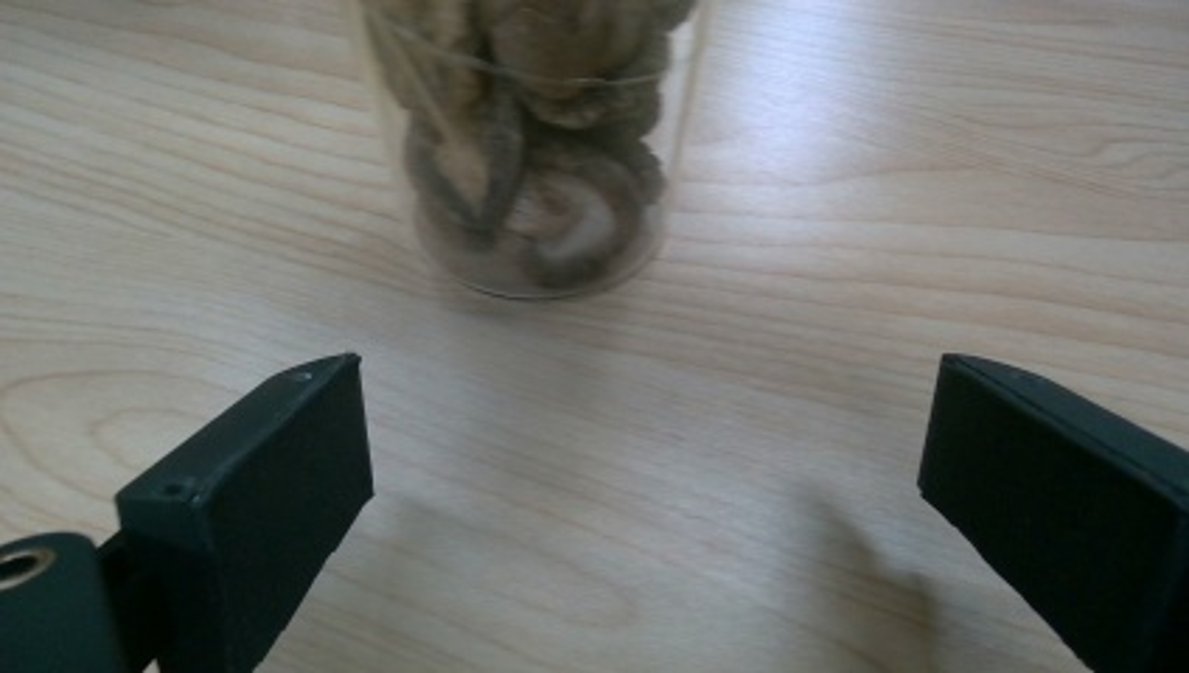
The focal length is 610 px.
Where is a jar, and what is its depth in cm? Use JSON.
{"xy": [531, 88], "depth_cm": 9.0}
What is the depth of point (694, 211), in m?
0.15
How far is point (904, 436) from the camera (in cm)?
11.8
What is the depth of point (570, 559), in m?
0.10
